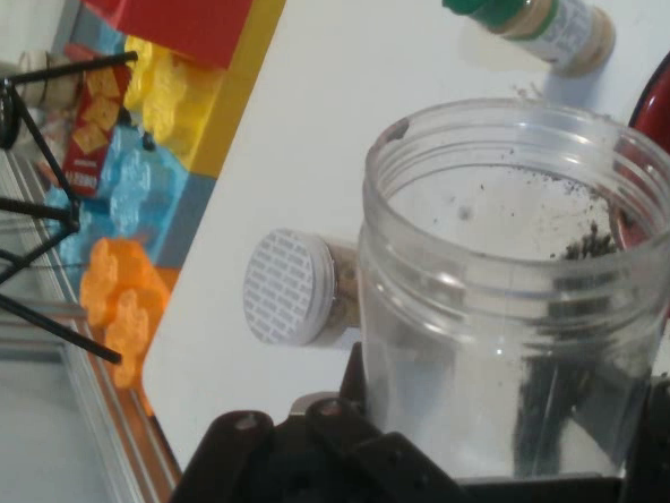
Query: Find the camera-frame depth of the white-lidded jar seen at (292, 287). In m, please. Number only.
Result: 0.358
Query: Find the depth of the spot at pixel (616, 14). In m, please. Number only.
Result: 0.369
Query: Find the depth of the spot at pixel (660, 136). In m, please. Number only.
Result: 0.294
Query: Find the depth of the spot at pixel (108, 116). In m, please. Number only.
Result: 1.039
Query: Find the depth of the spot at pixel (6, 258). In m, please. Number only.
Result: 1.140
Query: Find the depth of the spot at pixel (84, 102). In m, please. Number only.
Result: 1.017
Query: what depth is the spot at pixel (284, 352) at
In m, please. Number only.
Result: 0.548
